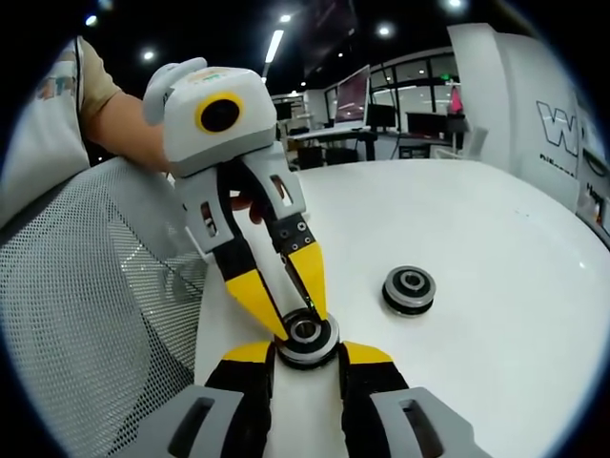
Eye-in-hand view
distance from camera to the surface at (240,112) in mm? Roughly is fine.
roughly 94 mm
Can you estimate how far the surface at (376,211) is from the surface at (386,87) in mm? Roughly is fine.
roughly 3859 mm
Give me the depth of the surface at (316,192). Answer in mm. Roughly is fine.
roughly 381 mm
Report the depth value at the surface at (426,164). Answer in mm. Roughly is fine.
roughly 556 mm
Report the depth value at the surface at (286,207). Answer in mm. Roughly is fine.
roughly 125 mm
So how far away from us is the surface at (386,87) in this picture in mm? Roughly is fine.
roughly 2639 mm
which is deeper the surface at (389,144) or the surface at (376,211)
the surface at (389,144)
